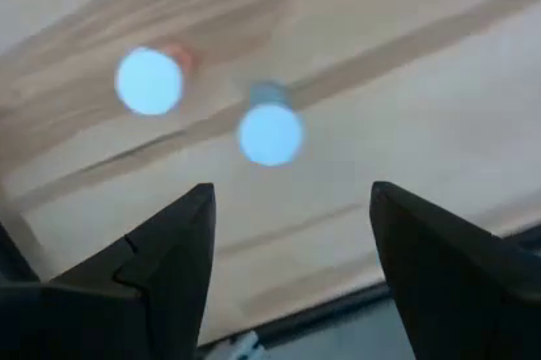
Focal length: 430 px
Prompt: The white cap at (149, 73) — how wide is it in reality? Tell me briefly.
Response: Around 26 millimeters across.

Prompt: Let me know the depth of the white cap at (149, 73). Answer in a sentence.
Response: That's 167 millimeters.

